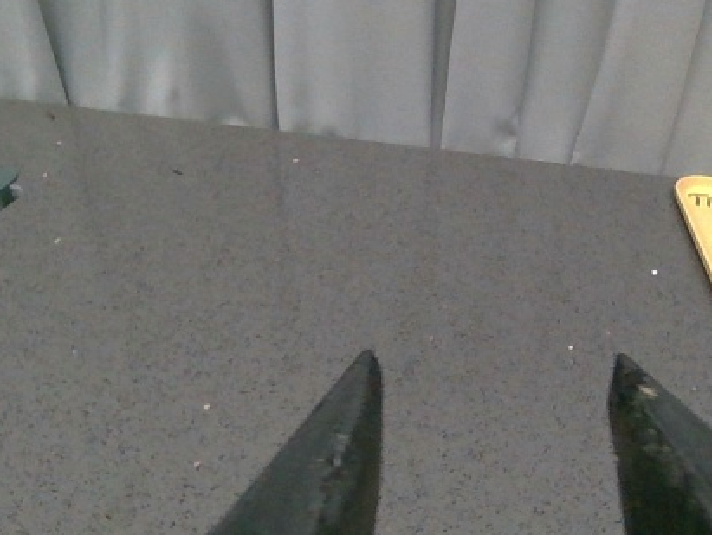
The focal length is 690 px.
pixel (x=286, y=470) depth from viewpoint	74 mm
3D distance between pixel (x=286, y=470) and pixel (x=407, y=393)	384 mm
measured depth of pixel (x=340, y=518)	73 mm
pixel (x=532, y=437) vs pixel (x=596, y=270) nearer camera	pixel (x=532, y=437)
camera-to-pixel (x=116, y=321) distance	513 mm
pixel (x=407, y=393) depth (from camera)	451 mm
